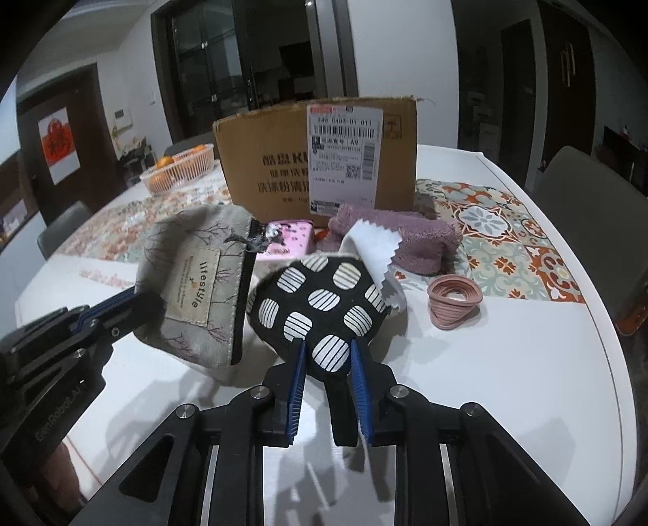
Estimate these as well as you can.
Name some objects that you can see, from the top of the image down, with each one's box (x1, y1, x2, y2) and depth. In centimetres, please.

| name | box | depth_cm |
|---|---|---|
| brown cardboard box | [213, 97, 417, 227] | 24.4 |
| gray chair | [164, 132, 220, 159] | 78.8 |
| pink plastic basket | [140, 144, 215, 194] | 56.4 |
| patterned table runner | [56, 179, 584, 303] | 23.8 |
| purple towel | [317, 205, 462, 274] | 19.8 |
| pink box | [255, 220, 314, 278] | 24.4 |
| white cloth | [339, 220, 407, 311] | 14.1 |
| pink coiled hair tie | [427, 275, 483, 330] | 17.0 |

